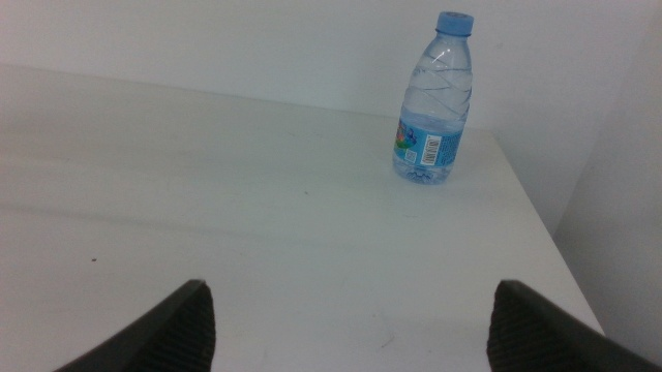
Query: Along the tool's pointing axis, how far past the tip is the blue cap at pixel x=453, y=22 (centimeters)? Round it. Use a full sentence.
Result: The approach depth from the fingertips to the blue cap at pixel x=453, y=22 is about 35 cm.
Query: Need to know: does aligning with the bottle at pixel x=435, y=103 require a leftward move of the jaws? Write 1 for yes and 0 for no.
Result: 0
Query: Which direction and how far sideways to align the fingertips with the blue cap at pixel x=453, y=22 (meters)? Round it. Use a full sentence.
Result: Relative to the jaws, the side-to-side position of the blue cap at pixel x=453, y=22 is 0.10 m right.
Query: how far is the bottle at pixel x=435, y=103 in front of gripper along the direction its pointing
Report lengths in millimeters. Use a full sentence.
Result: Depth-wise, along the approach, the bottle at pixel x=435, y=103 lies in front of the fingers by 347 mm.
